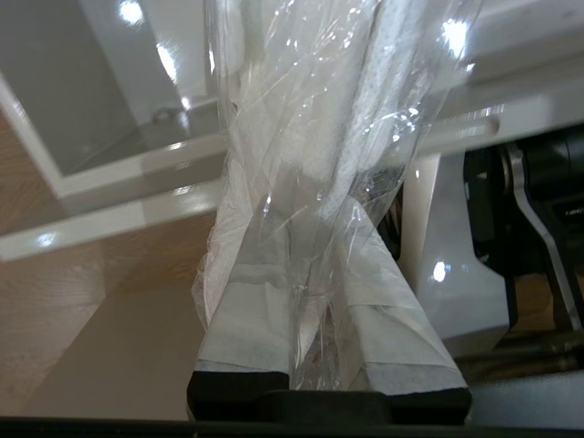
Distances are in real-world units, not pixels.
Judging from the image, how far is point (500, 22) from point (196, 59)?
approx. 0.289 metres
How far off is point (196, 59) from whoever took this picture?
approx. 0.414 metres
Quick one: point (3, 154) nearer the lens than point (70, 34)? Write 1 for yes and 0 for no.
0
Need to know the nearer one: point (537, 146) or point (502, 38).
point (502, 38)
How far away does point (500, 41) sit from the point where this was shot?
approx. 0.358 metres
